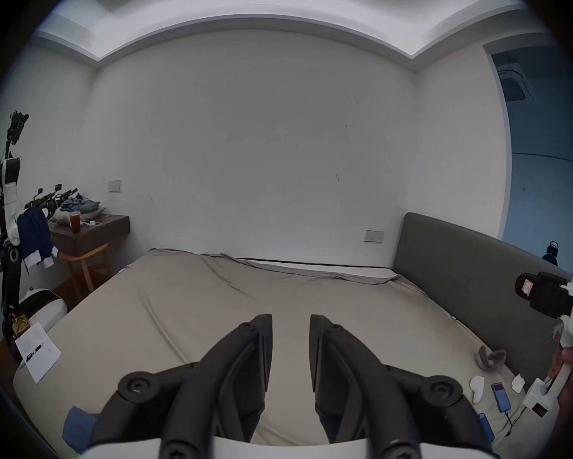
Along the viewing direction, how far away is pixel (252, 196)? Roughly 1242 mm.
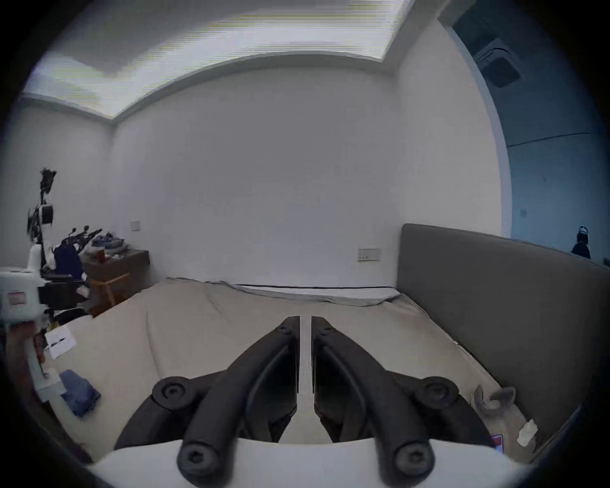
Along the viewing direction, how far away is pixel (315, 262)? Roughly 1320 mm.
